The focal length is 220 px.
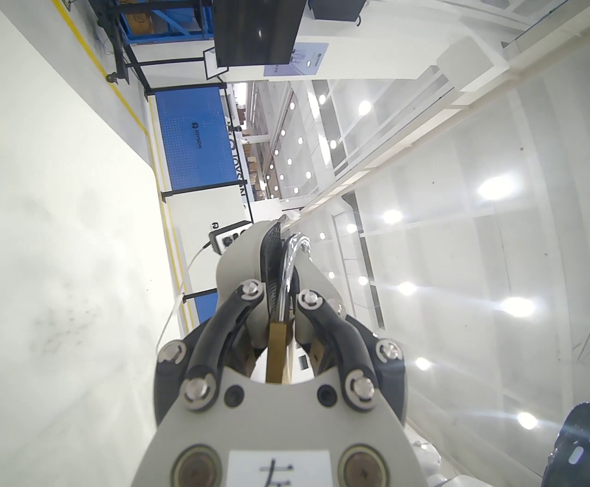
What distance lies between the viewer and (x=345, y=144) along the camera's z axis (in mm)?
7007

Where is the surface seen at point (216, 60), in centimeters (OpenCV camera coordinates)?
(-71.5, -187.7, 217.0)

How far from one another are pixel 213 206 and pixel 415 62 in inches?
160.46

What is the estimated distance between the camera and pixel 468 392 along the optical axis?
6128 mm

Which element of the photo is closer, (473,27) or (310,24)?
(310,24)

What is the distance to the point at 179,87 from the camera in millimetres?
3001

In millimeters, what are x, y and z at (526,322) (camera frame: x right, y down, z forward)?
(5700, 1876, 4785)

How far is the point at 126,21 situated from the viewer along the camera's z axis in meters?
1.902

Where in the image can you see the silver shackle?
[297, 245]

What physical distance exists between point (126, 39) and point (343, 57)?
2.745 meters

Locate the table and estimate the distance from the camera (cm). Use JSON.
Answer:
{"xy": [69, 230], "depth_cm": 26.1}

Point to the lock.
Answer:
(276, 343)

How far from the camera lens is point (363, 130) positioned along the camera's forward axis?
6.582m

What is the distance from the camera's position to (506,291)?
5076 millimetres

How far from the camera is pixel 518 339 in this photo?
16.221 ft

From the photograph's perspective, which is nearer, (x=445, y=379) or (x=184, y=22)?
(x=184, y=22)

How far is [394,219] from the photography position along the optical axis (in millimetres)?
7194

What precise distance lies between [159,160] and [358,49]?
10.573 ft

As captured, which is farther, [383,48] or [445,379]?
[445,379]

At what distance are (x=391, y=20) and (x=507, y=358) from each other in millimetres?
7749
